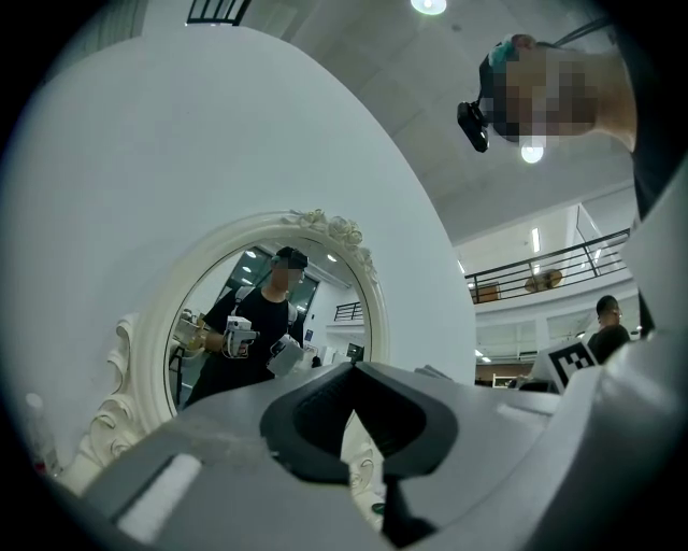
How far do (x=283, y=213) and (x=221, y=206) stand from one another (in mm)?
129

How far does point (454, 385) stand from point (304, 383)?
0.248ft

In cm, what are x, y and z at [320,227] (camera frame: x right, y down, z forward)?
(-6.3, -12.2, 37.1)

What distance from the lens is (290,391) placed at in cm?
6.7

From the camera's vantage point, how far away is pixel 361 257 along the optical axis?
43.2 cm

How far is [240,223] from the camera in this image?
0.266 metres

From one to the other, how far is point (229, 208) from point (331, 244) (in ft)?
0.811

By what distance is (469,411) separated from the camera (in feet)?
0.138

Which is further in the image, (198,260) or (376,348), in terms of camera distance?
(376,348)

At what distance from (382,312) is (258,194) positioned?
42.7cm

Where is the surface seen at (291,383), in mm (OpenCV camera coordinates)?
(-29, 55, 75)

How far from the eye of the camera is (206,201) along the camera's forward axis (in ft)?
0.808

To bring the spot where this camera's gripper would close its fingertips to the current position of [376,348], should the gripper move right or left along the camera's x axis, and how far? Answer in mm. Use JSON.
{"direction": "right", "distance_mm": 72}

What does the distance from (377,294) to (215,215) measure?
425 mm

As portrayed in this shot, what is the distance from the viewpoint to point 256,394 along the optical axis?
61 millimetres

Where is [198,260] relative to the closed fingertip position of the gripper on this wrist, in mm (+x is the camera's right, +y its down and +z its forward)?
(-253, -84, 102)

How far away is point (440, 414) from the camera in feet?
0.149

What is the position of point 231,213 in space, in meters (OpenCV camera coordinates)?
(-0.232, -0.132, 0.273)

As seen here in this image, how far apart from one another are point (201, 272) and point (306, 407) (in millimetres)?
296

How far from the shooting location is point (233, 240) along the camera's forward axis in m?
0.255

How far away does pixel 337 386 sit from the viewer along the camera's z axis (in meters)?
0.086
